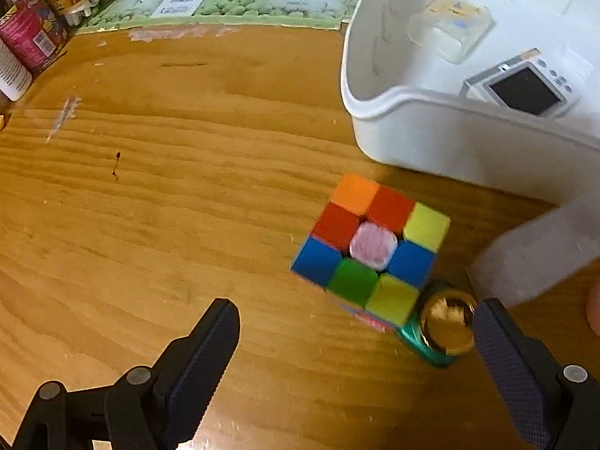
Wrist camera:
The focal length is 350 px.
- If air were blown at the white bin near (522, 166) from the outside inward toward the photo's middle, which way would the white bin near (522, 166) be pushed, right or left? Return JSON.
- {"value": "left"}
- Should a planner that only sees the right half of the picture be able to grasp the white bin near (522, 166)? Return JSON.
- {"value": "yes"}
